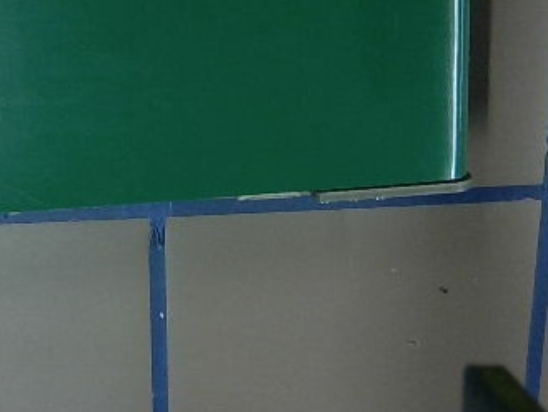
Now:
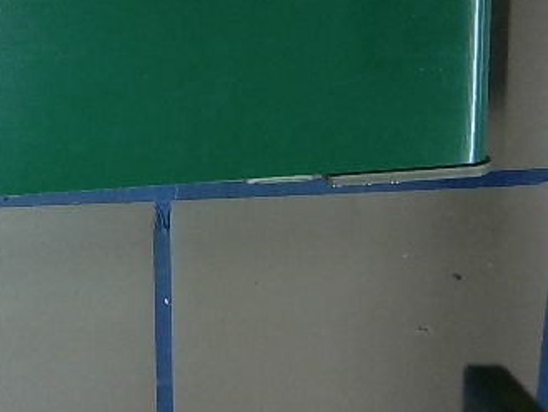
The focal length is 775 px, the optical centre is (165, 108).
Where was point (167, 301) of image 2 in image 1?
[162, 315]
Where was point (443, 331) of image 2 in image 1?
[431, 343]
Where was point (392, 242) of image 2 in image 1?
[380, 257]
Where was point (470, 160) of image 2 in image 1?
[452, 177]
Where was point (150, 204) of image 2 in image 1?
[145, 220]
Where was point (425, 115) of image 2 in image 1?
[408, 134]
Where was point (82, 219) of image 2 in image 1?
[80, 235]
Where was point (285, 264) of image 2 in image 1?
[277, 278]
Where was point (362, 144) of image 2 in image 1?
[347, 162]
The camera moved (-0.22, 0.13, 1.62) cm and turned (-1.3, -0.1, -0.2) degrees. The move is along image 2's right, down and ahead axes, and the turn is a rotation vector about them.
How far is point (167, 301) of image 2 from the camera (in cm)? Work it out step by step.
Same point in image 1: (162, 315)
Lens distortion: small
Corrected for the turn = (162, 315) rotated by (1.3, 0.1, 0.2) degrees = (163, 296)
Shift in y = 296 - 301 = -5 px, too small to triangulate
Depth ≈ 45.9 cm
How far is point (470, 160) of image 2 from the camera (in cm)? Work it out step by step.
Same point in image 1: (452, 177)
Lens distortion: small
Corrected for the turn = (452, 177) rotated by (1.3, 0.1, 0.2) degrees = (453, 160)
Shift in x = 453 - 470 = -17 px
Pixels from centre = 453 - 165 = 288 px
Depth = (focal length × move right - pixels from centre × move ahead) / shift = (775 × (-0.22) - 288 × 1.62) / (-17) = (-170.5 - 466.56) / (-17) = -637.06 / (-17) = 37.5 cm
